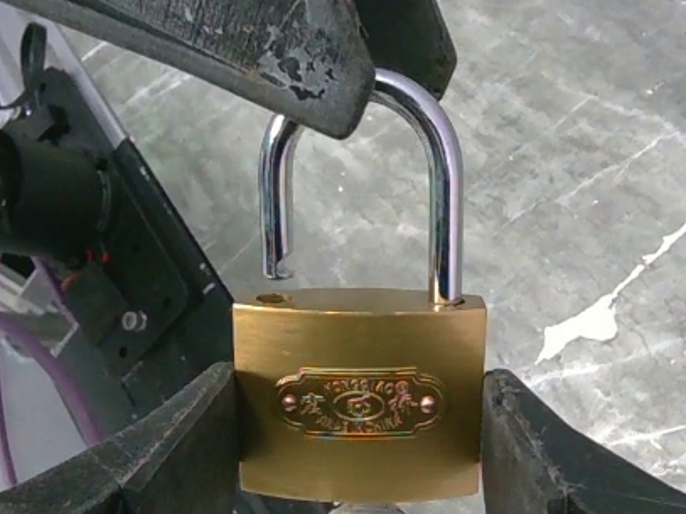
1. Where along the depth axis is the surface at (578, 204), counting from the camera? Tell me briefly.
Estimated at 29.0 cm.
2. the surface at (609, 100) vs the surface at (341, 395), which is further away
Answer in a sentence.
The surface at (609, 100) sits farther back.
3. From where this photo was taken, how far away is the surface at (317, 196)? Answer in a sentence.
It's roughly 36.0 cm from the lens.
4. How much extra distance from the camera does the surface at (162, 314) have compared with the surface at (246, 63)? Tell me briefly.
Around 27.3 cm, I think.
